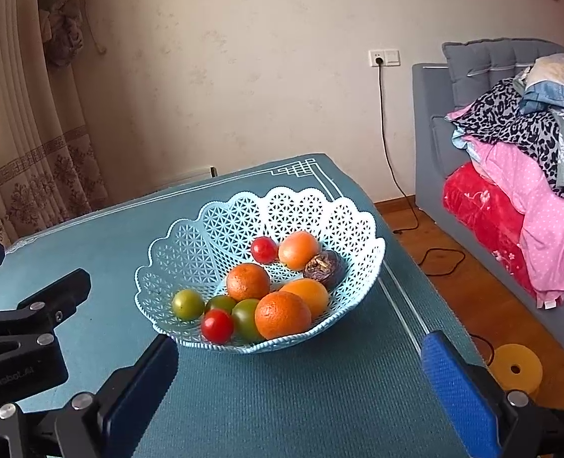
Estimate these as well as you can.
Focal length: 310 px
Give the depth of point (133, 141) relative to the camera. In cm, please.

138.9 centimeters

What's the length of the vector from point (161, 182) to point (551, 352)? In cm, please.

193.5 centimeters

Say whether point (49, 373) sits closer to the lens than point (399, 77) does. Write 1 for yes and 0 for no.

1

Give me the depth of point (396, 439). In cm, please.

15.2 centimeters

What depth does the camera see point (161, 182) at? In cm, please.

151.8 centimeters

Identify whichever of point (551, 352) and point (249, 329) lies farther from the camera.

point (551, 352)

